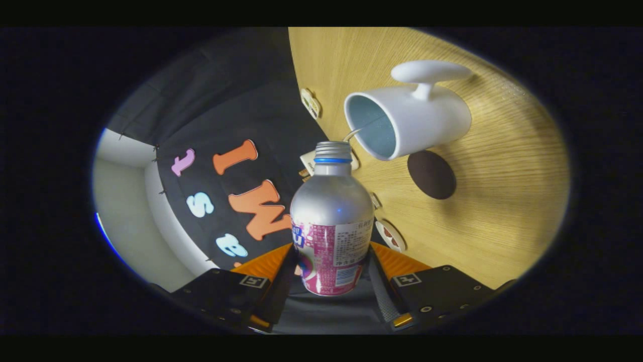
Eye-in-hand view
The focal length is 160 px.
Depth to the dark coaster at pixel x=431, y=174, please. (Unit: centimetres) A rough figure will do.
around 21 centimetres
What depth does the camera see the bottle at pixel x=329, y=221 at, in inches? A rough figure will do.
around 4 inches
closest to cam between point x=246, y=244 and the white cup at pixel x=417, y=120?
the white cup at pixel x=417, y=120
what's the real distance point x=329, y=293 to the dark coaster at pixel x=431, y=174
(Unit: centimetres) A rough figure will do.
around 23 centimetres
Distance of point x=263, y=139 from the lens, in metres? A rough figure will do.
around 0.84 metres
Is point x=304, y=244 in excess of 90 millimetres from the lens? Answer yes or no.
yes
